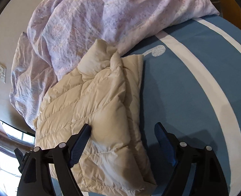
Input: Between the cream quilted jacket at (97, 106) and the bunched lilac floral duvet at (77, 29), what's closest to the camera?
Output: cream quilted jacket
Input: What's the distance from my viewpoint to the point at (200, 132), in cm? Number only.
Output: 8.0
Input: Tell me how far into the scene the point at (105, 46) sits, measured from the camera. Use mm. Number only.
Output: 156
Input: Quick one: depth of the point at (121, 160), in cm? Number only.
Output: 8.1
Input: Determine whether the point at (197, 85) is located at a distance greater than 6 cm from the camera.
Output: yes
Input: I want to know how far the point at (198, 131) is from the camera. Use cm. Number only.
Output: 8.3
